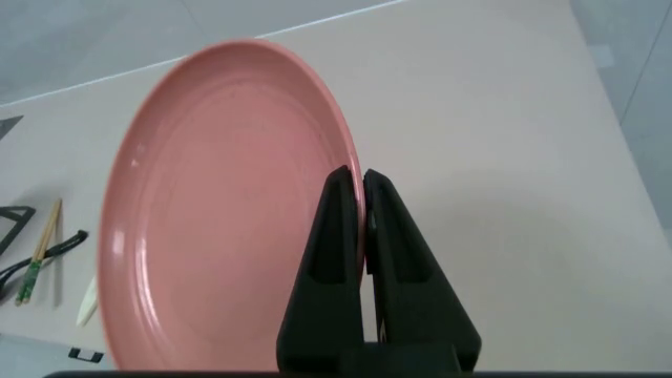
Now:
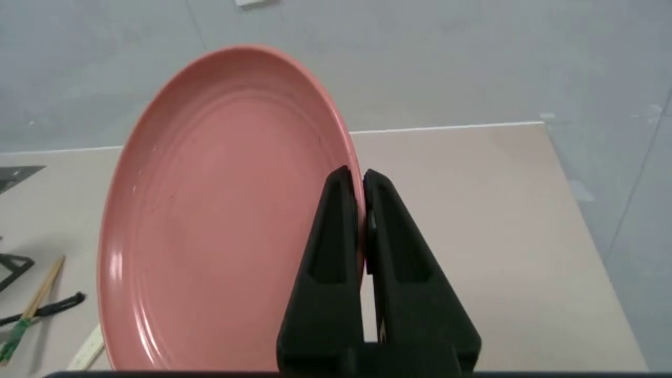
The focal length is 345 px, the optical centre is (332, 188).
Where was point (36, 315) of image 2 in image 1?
[45, 256]
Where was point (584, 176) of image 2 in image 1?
[599, 34]
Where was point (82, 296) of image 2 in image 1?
[84, 234]
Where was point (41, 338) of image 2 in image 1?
[57, 275]
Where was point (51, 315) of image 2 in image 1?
[61, 255]
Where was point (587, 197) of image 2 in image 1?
[602, 60]
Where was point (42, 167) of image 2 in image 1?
[20, 117]
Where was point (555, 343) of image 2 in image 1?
[555, 214]
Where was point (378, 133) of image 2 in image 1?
[360, 20]
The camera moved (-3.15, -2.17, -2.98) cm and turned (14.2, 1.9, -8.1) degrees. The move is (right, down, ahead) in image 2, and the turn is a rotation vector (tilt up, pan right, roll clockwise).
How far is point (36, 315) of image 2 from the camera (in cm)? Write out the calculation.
Match in image 1: (45, 256)
Lens distortion: small
Without the rotation = (45, 256) rotated by (-14.2, -1.9, 8.1) degrees = (-10, 307)
Disparity in x = -10 - 36 = -46 px
Pixels from centre = -10 - 332 = -342 px
Depth = (focal length * move right - pixels from centre * move ahead) / disparity = (345 * (-3.15) - (-342) * (-2.98)) / (-46) = (-1086.75 - 1019.16) / (-46) = -2105.91 / (-46) = 45.8 cm
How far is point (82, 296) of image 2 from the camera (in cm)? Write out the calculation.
Match in image 1: (84, 234)
Lens distortion: small
Without the rotation = (84, 234) rotated by (-14.2, -1.9, 8.1) degrees = (41, 288)
Disparity in x = 41 - 82 = -41 px
Pixels from centre = 41 - 332 = -291 px
Depth = (focal length * move right - pixels from centre * move ahead) / disparity = (345 * (-3.15) - (-291) * (-2.98)) / (-41) = (-1086.75 - 867.18) / (-41) = -1953.93 / (-41) = 47.7 cm
